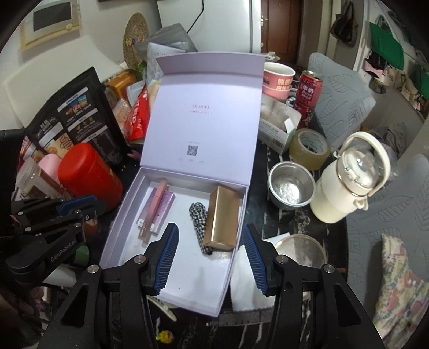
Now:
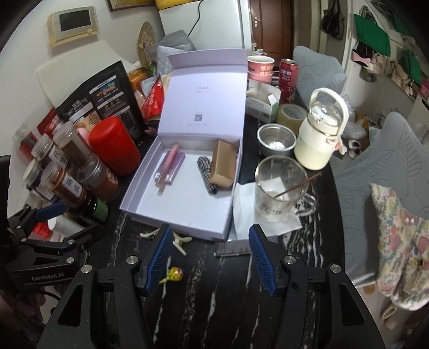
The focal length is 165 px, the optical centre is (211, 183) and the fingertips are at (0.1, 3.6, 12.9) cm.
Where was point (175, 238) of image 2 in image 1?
[163, 305]
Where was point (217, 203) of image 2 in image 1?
[212, 267]
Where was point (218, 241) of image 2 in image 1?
[211, 317]
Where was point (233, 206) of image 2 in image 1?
[231, 275]
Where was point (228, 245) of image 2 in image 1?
[222, 318]
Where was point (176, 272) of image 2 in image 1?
[166, 336]
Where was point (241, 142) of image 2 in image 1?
[247, 190]
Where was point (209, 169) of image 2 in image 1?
[204, 225]
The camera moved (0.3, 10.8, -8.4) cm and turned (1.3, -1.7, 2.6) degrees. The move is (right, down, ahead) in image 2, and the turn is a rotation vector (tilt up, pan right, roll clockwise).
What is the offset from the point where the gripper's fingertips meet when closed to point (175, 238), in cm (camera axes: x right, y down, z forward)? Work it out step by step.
Same point in image 1: (163, 305)
Lens distortion: too large to triangulate
Estimated depth ≈ 29.4 cm
Right of the camera ≈ -6.7 cm
Down from the camera ≈ 10.5 cm
From the fingertips = (right, down, depth) - fingertips = (-6.7, 10.5, 29.4) - (0.1, 3.6, 12.9) = (-6.8, 6.9, 16.5) cm
Would the fingertips close on that exact spot? no
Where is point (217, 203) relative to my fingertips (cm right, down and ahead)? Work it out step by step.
Same point in image 1: (212, 267)
Lens distortion: too large to triangulate
Estimated depth ≈ 34.1 cm
Right of the camera ≈ 1.4 cm
Down from the camera ≈ 4.2 cm
From the fingertips = (right, down, depth) - fingertips = (1.4, 4.2, 34.1) - (0.1, 3.6, 12.9) = (1.3, 0.6, 21.2) cm
Would the fingertips close on that exact spot? no
